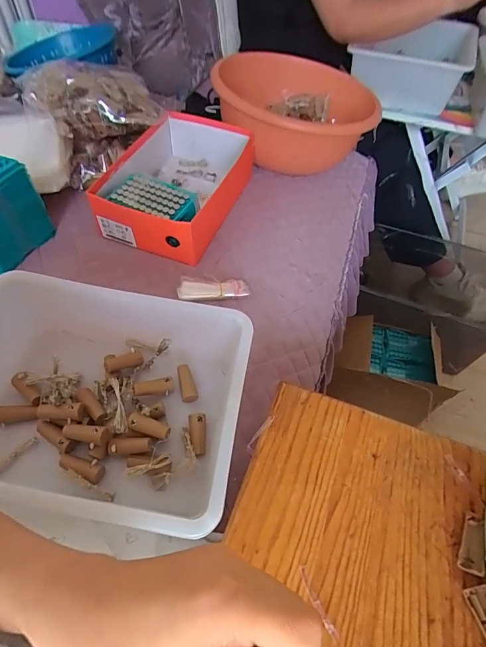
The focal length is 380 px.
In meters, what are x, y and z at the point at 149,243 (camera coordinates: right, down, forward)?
(-0.160, -0.137, 0.644)

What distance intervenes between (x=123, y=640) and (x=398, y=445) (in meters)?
0.32

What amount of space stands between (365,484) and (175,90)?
103.2cm

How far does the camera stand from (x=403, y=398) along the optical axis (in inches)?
32.31

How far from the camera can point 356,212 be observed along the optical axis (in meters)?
0.79

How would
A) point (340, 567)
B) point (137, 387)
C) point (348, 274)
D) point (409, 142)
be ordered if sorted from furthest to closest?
point (409, 142)
point (348, 274)
point (137, 387)
point (340, 567)

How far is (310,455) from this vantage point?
0.39 m

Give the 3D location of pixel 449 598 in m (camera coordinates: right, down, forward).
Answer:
(0.174, 0.233, 0.317)

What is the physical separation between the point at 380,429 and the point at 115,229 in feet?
1.72

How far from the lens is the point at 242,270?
0.64 meters

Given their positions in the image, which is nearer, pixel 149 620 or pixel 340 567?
pixel 149 620

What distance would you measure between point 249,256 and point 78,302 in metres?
0.30

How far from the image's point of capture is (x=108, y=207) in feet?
2.01

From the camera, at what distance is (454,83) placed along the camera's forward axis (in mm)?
808

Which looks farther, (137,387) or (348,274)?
(348,274)

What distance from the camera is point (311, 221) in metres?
0.74

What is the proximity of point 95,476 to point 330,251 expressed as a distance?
0.53 m

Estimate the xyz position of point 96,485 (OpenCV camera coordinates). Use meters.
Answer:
(-0.168, 0.187, 0.432)

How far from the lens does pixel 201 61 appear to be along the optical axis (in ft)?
3.48

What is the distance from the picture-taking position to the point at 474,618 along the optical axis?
31.1 centimetres

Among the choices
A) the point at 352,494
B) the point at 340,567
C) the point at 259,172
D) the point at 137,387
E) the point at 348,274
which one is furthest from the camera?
the point at 259,172

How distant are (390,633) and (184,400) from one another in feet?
1.02

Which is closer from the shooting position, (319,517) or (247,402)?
(319,517)
